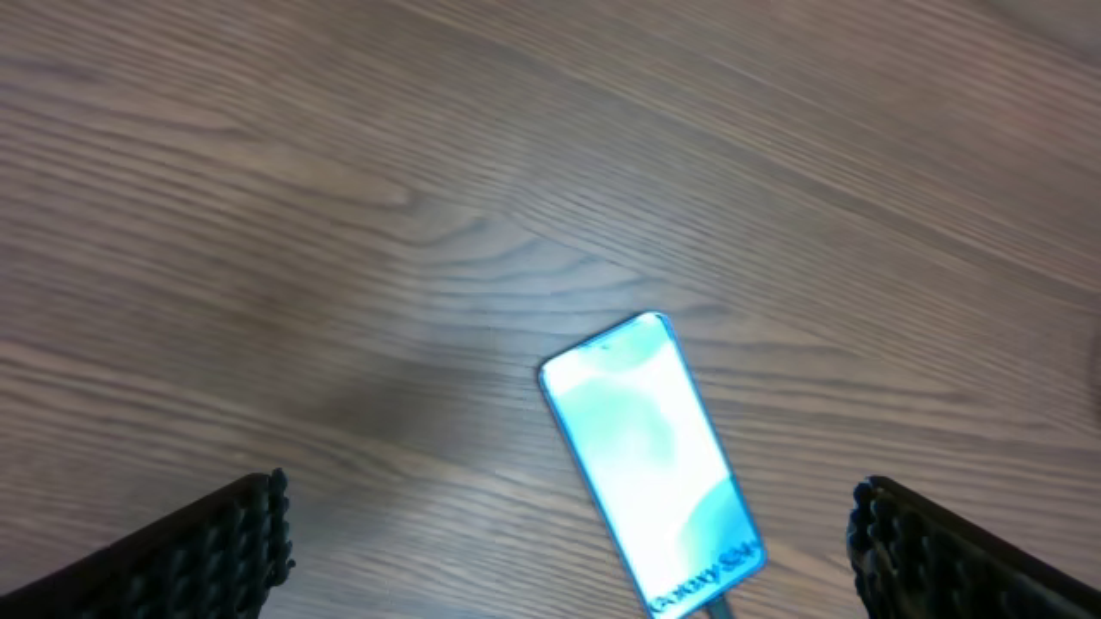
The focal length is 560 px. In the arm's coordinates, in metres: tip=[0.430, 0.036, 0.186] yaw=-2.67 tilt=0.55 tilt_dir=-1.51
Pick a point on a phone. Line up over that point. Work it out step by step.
Phone: pixel (625, 401)
Spot straight below the gripper: (456, 393)
Error right in the image ≈ 0.087 m
Error up in the image ≈ -0.004 m
Image right, in the arm's axes = (cos(yaw), sin(yaw)) = (cos(-2.67), sin(-2.67)) = (-0.891, -0.454)
Image up, in the arm's axes = (-sin(yaw), cos(yaw)) = (0.454, -0.891)
Move = error right × image right + error up × image up = 0.087 × (-0.891, -0.454) + (-0.004) × (0.454, -0.891) = (-0.079, -0.036) m
Target = tip + move = (0.430, 0.036) + (-0.079, -0.036) = (0.351, 0.000) m
Distance to move = √((-0.079)² + (-0.036)²) = 0.087 m
Lined up before the move (within 0.02 m)? 0.087 ≥ 0.02, so no
